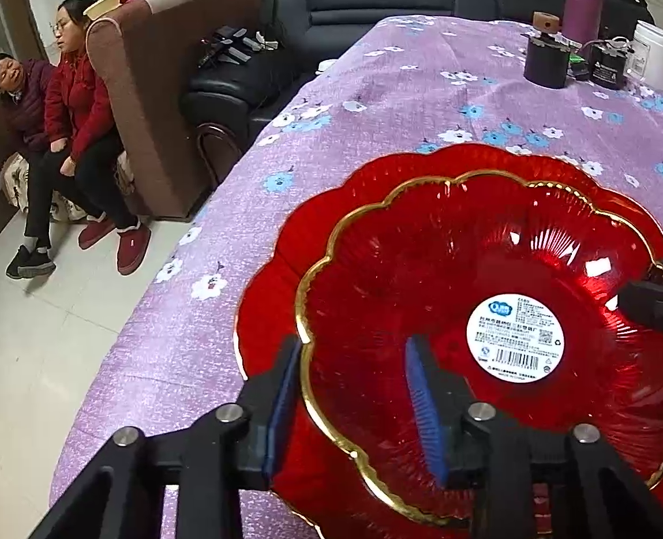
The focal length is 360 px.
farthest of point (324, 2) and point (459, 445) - Point (324, 2).
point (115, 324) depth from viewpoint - 114.9 centimetres.
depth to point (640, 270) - 12.3 centimetres.
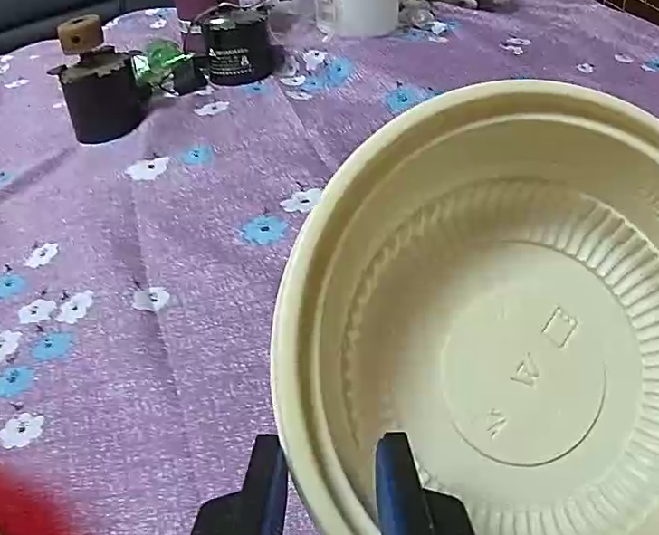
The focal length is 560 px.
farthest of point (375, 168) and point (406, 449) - Point (375, 168).
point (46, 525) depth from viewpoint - 16.9 centimetres.
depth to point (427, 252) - 15.8 centimetres.
